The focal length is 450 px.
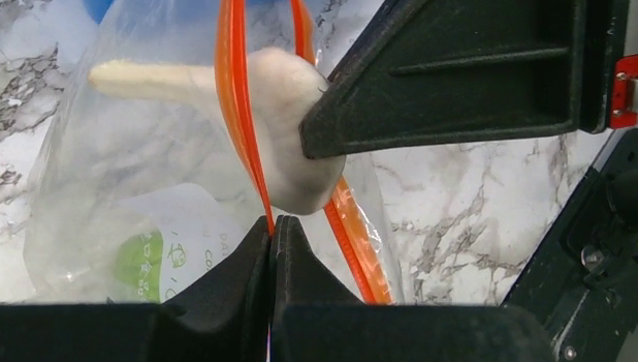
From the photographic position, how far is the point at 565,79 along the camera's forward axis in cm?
12.7

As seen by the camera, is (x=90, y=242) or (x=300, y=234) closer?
(x=300, y=234)

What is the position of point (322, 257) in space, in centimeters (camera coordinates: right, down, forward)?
(0.3, 6.2, 36.9)

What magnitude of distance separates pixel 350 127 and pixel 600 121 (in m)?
0.069

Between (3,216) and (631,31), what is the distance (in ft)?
1.165

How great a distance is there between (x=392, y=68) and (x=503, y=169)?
0.367m

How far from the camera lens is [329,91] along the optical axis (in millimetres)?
136

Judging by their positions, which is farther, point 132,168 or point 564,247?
point 564,247

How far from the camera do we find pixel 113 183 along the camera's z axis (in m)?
0.325

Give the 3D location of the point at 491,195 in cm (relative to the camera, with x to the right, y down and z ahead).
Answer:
(16.9, 1.4, 44.8)

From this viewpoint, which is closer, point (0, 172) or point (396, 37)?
point (396, 37)

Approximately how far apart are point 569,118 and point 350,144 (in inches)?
2.47

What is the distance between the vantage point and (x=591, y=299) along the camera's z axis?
45.2 centimetres

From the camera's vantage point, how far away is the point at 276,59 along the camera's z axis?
0.464ft

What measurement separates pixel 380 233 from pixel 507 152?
7.08 inches

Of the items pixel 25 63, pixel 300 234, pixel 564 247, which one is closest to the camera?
pixel 300 234

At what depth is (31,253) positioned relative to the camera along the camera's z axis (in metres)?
0.298

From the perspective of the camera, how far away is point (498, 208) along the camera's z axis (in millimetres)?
446

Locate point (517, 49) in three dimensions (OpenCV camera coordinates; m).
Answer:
(0.057, -0.038, 0.131)

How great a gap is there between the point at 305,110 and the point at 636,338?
0.484 meters

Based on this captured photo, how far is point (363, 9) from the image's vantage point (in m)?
0.454

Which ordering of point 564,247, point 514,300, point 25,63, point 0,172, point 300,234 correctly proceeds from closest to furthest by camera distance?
point 300,234 → point 0,172 → point 25,63 → point 514,300 → point 564,247

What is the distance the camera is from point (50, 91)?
0.328 meters
